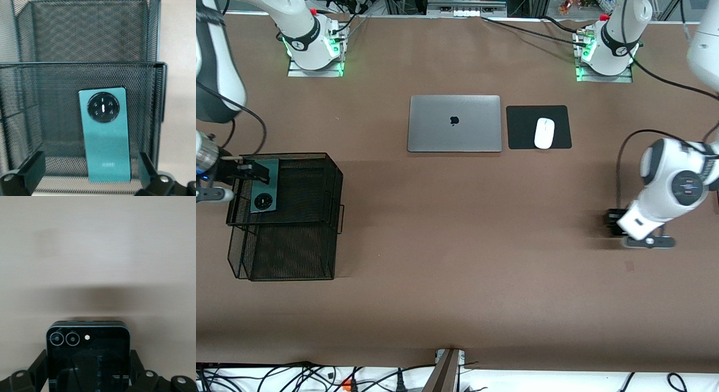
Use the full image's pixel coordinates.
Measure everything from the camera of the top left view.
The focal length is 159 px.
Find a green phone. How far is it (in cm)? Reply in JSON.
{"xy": [104, 134], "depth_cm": 24.3}
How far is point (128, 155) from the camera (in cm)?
24.8
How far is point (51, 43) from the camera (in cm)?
35.1
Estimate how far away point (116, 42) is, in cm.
34.5
